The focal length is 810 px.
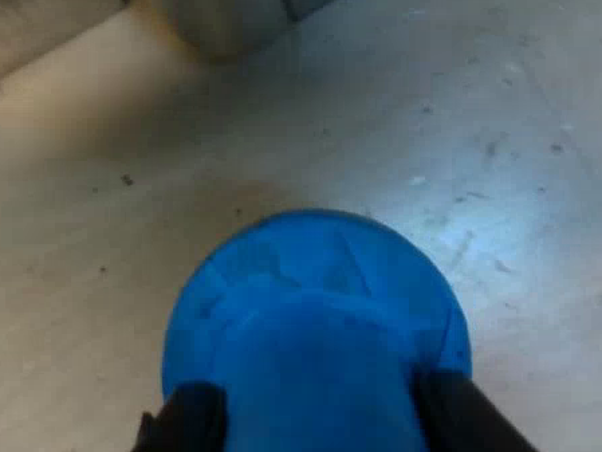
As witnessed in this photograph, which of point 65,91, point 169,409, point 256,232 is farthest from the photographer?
point 65,91

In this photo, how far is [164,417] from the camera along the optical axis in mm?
102

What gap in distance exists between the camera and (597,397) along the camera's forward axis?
0.204 m

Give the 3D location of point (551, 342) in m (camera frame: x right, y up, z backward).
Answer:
(0.063, -0.029, -0.203)

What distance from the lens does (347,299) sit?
0.388 ft

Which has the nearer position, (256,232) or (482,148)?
(256,232)

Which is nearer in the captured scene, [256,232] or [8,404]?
[256,232]

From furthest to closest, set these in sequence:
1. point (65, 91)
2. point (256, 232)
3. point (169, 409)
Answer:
1. point (65, 91)
2. point (256, 232)
3. point (169, 409)

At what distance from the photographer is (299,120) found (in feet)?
0.656

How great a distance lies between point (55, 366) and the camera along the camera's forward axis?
198mm

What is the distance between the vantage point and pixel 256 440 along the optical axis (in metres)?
0.087

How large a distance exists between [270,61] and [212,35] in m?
0.027

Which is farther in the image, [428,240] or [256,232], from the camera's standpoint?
[428,240]

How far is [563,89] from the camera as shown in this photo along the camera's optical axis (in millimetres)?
203

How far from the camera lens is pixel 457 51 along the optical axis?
0.661 ft

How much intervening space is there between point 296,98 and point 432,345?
0.310ft

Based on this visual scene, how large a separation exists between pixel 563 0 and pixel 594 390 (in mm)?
96

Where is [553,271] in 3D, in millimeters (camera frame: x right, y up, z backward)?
(63, -11, -203)

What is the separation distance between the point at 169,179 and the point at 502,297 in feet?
0.286

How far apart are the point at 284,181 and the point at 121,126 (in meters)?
0.042

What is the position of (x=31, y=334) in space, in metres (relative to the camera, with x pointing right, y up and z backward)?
(-0.066, -0.027, -0.198)

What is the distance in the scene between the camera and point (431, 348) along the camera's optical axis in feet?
0.398

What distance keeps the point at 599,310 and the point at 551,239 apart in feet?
0.071
